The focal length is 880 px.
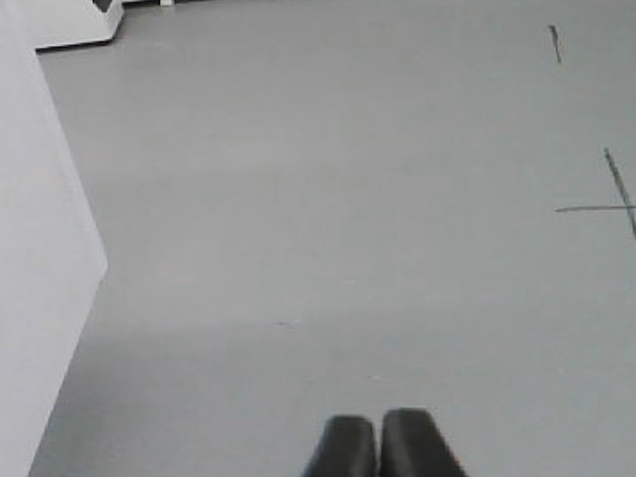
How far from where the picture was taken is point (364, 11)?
289.4 cm

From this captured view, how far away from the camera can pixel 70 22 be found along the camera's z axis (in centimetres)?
292.2

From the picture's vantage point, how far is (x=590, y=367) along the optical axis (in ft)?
4.572

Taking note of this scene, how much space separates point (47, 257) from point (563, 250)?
1112mm

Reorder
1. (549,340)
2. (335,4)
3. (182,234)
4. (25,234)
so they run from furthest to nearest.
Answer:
(335,4) > (182,234) > (549,340) > (25,234)

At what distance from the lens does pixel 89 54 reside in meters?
2.886

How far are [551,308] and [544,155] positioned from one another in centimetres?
54.8

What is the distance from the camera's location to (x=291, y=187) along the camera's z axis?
1827mm

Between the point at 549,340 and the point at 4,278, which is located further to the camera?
the point at 549,340

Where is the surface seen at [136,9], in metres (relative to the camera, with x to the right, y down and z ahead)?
(-0.637, -0.807, 3.183)

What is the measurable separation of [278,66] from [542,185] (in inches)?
40.07

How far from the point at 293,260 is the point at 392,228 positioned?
27.9cm

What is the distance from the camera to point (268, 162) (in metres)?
2.103

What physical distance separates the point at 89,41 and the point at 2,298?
238.4 cm

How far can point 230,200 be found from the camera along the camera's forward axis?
1.817m

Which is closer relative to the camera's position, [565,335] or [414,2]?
[565,335]

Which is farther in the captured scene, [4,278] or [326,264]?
[326,264]

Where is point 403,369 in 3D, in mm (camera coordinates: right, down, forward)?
(129, 199, 1324)

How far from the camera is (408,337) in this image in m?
1.512

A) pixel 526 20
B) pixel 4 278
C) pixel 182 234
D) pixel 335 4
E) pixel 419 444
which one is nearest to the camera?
pixel 419 444

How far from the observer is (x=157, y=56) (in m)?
2.785

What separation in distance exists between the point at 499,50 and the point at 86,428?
5.422ft

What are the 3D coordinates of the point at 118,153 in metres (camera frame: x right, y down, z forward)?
(-0.496, -0.211, 2.247)
